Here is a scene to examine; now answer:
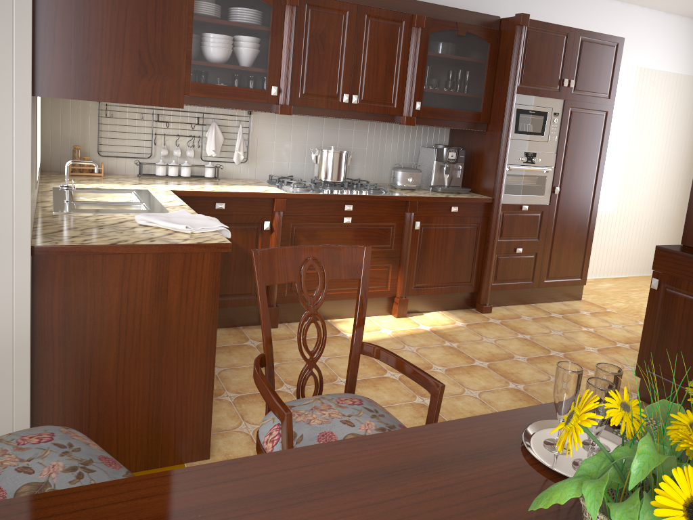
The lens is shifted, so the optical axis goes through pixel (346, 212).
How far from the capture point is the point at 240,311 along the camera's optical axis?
11.5 ft

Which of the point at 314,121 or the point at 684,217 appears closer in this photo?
the point at 314,121

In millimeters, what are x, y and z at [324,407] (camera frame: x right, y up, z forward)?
(-52, -458, 1404)

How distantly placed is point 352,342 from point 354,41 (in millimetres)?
2444

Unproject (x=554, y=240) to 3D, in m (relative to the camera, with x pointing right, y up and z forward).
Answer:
(1.56, -0.21, 4.48)

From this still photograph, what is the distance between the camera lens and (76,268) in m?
1.87

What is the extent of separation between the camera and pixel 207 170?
3.71 meters

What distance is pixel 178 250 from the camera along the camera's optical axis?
6.54ft

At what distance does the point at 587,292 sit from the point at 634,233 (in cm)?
108

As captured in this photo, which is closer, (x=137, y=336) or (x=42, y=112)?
(x=137, y=336)

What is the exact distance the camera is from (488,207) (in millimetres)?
4150

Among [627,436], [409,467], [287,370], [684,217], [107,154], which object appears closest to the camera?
[627,436]

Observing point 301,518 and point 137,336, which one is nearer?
point 301,518

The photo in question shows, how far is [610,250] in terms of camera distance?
221 inches

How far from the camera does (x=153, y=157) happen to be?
367 cm

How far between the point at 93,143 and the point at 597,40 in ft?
11.5

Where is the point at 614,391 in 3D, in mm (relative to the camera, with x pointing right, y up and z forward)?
(414, -277, 926)

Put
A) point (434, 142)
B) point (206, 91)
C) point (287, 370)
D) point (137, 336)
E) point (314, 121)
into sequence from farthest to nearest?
point (434, 142), point (314, 121), point (206, 91), point (287, 370), point (137, 336)

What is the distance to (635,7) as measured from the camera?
5.20m

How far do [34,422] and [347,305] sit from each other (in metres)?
2.17

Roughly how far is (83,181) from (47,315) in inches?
58.7

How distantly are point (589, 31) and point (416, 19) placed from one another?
1.40m

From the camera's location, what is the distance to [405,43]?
376 centimetres
